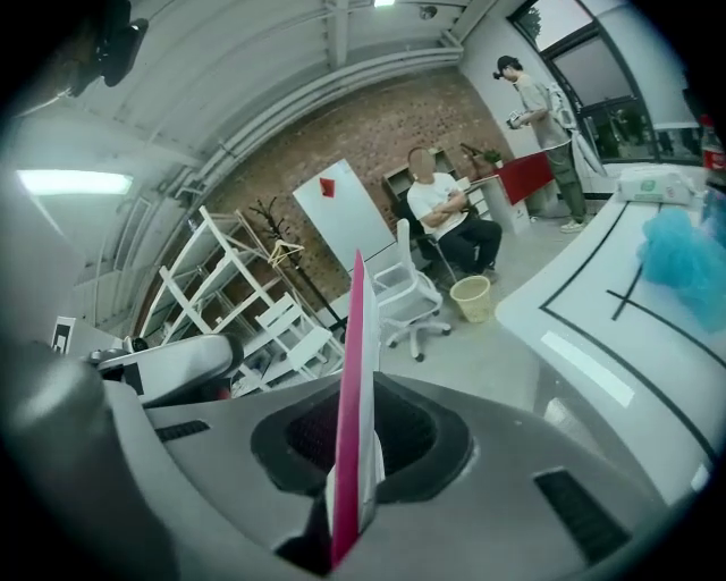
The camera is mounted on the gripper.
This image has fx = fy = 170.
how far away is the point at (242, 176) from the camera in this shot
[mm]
That's 1625 mm.
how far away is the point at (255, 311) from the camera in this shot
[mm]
That's 2159 mm.
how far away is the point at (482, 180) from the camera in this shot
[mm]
That's 1498 mm.
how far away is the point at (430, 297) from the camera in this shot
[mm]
That's 960 mm.
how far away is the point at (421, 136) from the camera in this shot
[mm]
That's 1648 mm.
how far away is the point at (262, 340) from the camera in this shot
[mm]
That's 1640 mm.
